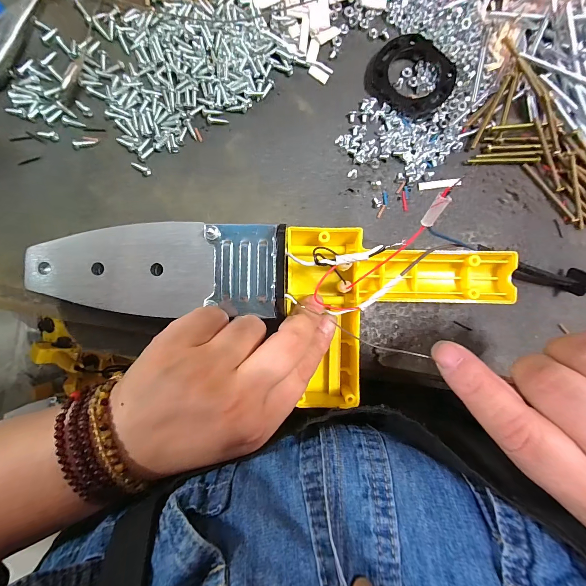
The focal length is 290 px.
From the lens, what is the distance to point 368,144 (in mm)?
209

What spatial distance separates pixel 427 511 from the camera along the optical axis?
0.438 feet

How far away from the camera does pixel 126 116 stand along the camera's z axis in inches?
7.78

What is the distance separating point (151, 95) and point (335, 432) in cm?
25.3

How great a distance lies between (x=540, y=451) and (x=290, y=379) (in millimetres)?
109

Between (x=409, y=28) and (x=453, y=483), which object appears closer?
(x=453, y=483)

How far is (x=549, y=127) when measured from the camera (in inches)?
8.21

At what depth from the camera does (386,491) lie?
143 mm

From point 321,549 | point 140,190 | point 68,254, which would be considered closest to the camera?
point 321,549

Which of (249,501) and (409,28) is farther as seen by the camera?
(409,28)

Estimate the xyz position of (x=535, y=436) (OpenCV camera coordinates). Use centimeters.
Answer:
(9.2, 5.4, 10.9)

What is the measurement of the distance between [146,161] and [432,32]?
0.228 m

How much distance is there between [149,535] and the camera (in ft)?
0.441

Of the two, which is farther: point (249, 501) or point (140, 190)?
point (140, 190)

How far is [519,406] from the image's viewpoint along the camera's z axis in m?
0.115

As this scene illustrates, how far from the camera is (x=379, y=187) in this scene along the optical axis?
0.212 metres

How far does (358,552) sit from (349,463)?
0.113 feet

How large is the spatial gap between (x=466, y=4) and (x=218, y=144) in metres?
0.210

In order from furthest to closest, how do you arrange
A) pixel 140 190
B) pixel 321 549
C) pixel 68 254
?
1. pixel 140 190
2. pixel 68 254
3. pixel 321 549

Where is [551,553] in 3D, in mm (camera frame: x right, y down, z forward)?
(112, 113, 125)

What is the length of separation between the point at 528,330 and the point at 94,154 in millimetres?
343

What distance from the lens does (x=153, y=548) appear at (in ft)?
0.428

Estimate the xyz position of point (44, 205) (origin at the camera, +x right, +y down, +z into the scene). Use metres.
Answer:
(-0.172, -0.060, 0.199)
